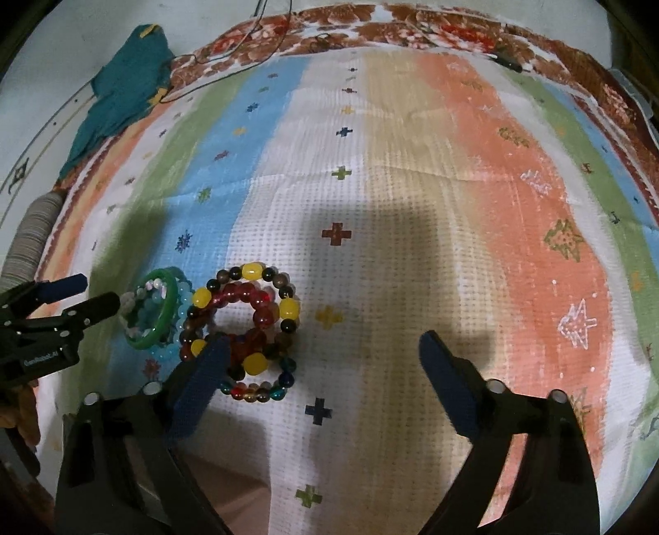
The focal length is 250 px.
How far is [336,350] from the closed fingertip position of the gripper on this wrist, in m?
0.016

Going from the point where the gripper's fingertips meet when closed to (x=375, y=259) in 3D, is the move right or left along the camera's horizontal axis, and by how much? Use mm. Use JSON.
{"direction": "right", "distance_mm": 29}

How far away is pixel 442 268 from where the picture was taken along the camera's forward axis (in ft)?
0.495

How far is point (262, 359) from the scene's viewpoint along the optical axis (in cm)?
13.2

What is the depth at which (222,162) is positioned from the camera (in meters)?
0.246

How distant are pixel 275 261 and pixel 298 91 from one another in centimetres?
27.7

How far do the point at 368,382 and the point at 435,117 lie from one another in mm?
267

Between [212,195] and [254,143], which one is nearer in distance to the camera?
[212,195]

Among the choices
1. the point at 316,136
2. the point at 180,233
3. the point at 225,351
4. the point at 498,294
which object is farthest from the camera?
the point at 316,136

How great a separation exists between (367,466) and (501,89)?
19.39 inches

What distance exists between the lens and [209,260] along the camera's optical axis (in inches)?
7.38

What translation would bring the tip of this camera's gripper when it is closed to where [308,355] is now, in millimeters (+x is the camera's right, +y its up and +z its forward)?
(-13, -14, 14)

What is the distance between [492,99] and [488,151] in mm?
154

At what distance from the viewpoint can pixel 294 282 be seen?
6.51 inches

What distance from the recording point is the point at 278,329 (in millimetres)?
152

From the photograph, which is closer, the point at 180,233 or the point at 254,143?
the point at 180,233

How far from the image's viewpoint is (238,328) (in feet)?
0.522

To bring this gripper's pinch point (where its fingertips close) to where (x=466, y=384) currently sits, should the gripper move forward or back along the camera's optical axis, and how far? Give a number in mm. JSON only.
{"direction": "back", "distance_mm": 63}

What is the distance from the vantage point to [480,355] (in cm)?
12.4

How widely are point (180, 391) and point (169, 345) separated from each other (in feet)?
0.410

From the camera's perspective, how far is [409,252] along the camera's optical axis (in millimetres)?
160

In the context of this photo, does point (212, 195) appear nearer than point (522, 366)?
No

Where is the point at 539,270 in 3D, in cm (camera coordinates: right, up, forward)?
(15.2, -0.1, 13.6)

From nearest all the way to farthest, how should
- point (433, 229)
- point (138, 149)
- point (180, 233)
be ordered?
point (433, 229), point (180, 233), point (138, 149)

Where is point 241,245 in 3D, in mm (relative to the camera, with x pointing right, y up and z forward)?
(-67, 18, 186)

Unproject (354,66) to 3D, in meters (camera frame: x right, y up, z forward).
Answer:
(0.042, 0.342, 0.324)

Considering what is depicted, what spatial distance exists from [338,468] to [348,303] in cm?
10.1
